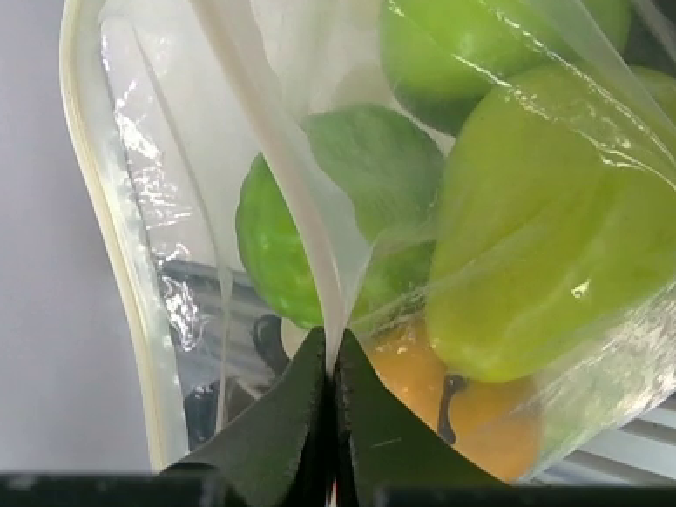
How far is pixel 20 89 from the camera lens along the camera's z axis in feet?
1.88

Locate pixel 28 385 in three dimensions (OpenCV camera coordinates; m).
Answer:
(-0.279, 0.115, 0.603)

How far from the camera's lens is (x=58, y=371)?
0.62m

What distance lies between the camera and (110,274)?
25.65 inches

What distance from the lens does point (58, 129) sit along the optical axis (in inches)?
23.66

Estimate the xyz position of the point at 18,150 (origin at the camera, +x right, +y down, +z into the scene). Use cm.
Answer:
(-27.1, -9.0, 57.8)

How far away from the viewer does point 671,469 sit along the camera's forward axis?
1.122 feet

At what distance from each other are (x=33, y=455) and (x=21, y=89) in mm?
324

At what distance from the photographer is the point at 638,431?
34.7cm

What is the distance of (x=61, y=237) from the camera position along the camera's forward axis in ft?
2.01

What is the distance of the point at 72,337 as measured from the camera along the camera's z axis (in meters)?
0.63

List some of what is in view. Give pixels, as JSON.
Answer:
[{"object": "zipper", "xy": [117, 239]}]
